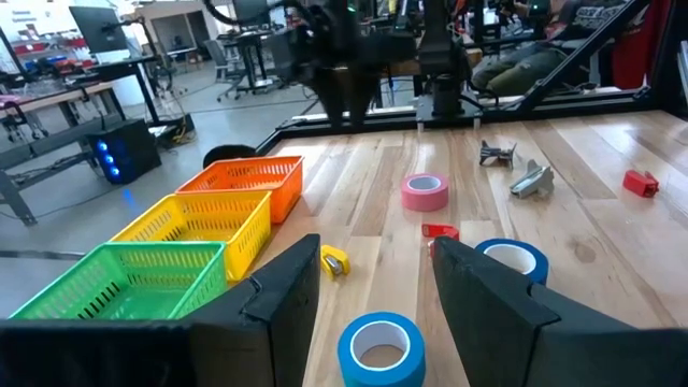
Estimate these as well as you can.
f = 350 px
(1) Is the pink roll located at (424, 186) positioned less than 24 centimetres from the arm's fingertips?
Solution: No
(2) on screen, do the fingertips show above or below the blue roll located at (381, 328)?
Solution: Above
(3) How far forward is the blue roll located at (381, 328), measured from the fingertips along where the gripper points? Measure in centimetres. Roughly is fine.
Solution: 12 centimetres
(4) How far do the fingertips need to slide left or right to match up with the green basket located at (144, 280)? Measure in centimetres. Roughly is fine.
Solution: 23 centimetres to the left
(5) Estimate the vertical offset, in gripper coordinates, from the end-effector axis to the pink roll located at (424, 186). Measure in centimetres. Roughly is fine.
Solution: 9 centimetres down
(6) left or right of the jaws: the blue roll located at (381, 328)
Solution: Right
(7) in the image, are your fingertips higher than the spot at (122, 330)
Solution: Yes
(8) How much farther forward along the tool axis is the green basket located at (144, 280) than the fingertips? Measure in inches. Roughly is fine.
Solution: 9 inches
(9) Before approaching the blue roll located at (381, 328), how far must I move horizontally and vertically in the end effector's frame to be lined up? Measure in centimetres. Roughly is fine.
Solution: 2 centimetres to the right and 13 centimetres down
